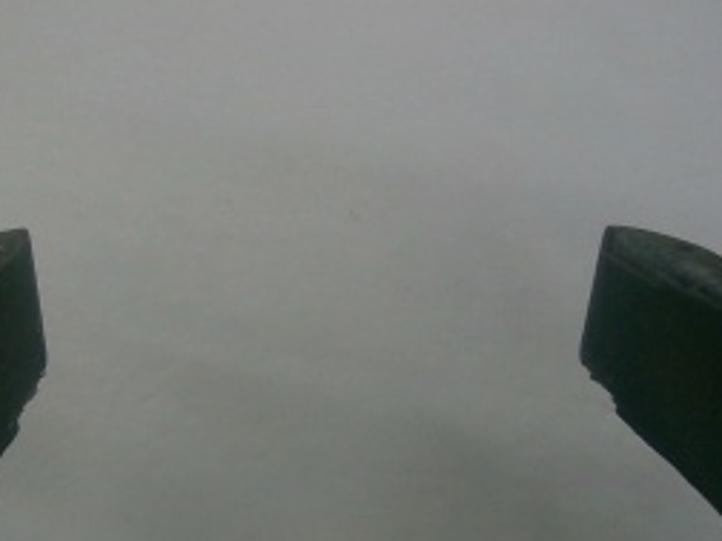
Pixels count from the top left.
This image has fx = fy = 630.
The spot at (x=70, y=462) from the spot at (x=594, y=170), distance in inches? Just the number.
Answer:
5.6
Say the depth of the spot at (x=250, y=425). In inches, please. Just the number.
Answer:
4.9
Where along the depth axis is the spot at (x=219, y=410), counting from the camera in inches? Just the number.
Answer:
4.9
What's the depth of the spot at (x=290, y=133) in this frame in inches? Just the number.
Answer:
6.4
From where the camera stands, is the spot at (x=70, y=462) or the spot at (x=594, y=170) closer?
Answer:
spot at (x=70, y=462)
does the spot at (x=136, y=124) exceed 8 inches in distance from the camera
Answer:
no
